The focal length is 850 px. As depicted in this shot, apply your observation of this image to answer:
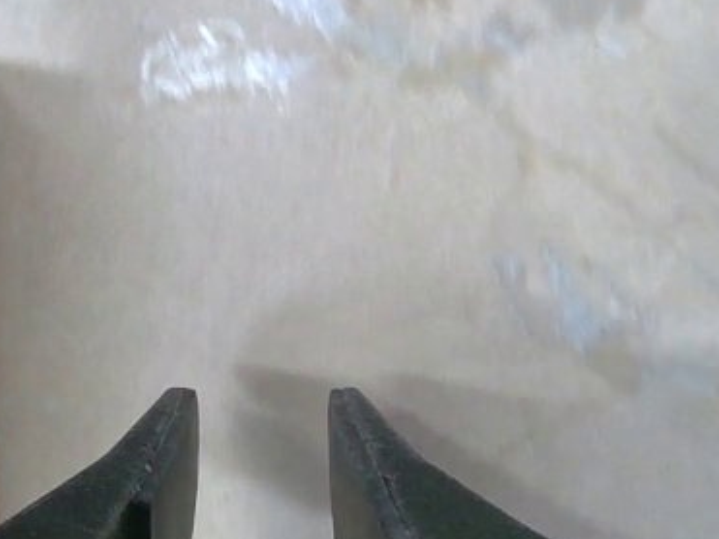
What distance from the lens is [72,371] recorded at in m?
0.167

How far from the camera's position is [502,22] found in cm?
15.0

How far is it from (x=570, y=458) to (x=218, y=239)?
0.078 metres

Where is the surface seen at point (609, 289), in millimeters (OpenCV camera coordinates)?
(44, 4, 155)

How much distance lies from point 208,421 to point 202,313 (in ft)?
0.073

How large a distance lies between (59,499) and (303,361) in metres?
0.076

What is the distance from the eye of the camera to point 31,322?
0.166 meters

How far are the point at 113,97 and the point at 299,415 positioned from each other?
0.071m

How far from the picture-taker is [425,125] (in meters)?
0.154

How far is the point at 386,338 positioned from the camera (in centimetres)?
16.0

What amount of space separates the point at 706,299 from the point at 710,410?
0.020m

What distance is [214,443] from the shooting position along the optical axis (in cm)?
16.6

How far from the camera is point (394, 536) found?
82mm

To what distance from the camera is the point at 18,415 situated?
0.169 metres

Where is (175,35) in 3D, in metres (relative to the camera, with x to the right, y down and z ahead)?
(-0.034, -0.043, 0.156)

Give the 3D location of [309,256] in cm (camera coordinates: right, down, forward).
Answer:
(-1.0, -0.2, 15.9)

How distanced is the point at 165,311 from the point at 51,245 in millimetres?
27

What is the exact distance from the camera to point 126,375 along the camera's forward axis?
16.6 centimetres
